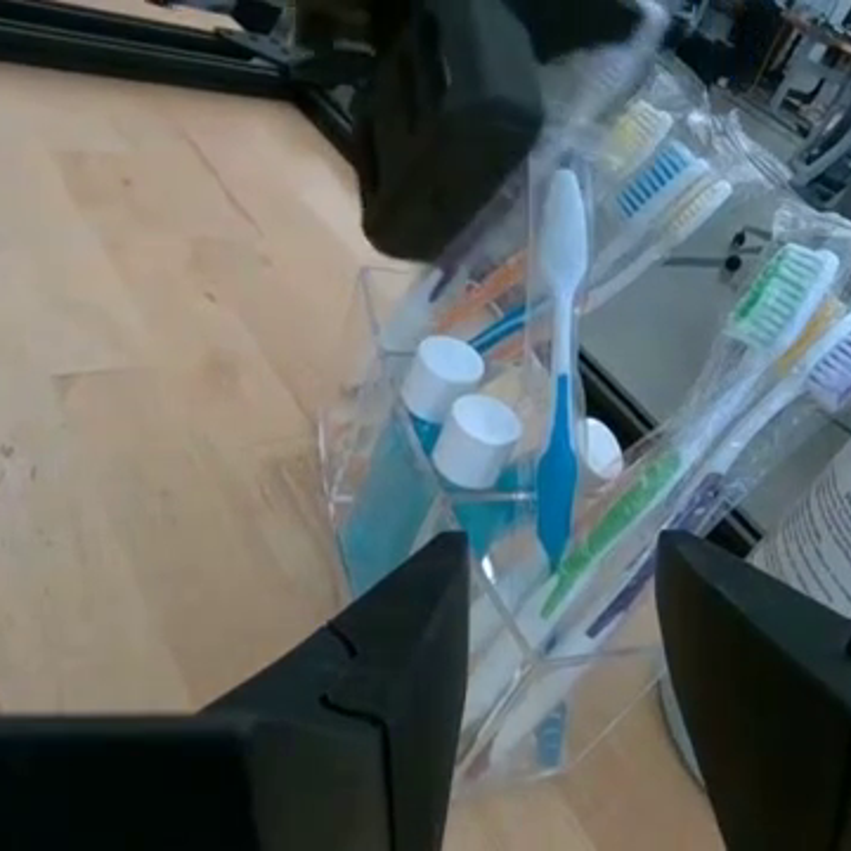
<question>For the gripper to line up with the toothbrush at x=561, y=247, what vertical move in the gripper's own frame is needed (cm)? Format: JSON Count up as positive.</question>
<answer>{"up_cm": 3.0}</answer>
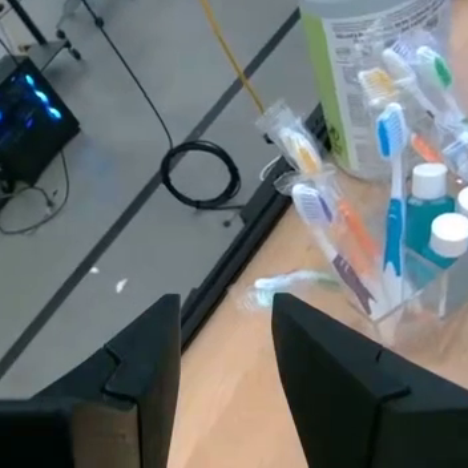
<question>For the gripper to line up with the toothbrush at x=391, y=128, what vertical move in the gripper's own frame is needed (cm)? Format: JSON Positive means up.</question>
<answer>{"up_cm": 2.8}</answer>
